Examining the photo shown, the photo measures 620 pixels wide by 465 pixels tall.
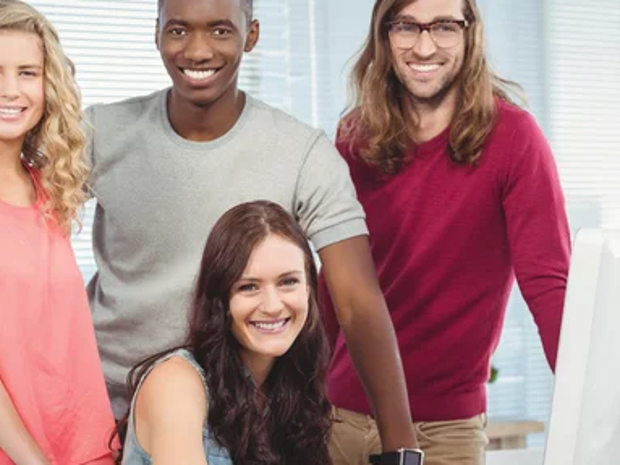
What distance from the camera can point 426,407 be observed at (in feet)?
8.46

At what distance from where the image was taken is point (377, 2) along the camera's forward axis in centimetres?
266

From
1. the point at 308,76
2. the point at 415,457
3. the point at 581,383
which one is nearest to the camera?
the point at 581,383

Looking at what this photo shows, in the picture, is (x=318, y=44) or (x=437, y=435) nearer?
(x=437, y=435)

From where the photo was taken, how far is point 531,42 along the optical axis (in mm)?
6321

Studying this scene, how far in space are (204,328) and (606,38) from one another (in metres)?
4.92

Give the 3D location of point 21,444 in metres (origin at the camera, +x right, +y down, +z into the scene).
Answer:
(-0.44, 0.32, 1.99)

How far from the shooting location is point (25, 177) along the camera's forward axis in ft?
7.32

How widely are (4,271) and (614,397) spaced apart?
0.95 metres

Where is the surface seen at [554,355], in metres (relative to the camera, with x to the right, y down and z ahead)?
(0.43, 0.22, 2.37)

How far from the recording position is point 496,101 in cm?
261

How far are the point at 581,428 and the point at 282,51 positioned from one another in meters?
3.85

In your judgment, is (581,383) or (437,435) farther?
(437,435)

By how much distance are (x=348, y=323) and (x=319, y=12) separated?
11.4 feet

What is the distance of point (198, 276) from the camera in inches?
85.5

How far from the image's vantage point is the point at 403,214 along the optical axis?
2.58 metres

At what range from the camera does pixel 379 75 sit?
264 cm

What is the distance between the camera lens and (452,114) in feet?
8.51

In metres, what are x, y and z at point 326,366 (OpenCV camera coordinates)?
(0.03, 0.23, 2.26)

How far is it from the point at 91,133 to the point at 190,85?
22 centimetres

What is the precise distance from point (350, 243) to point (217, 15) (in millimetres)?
461

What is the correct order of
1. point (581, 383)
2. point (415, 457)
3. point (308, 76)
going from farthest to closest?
point (308, 76), point (415, 457), point (581, 383)
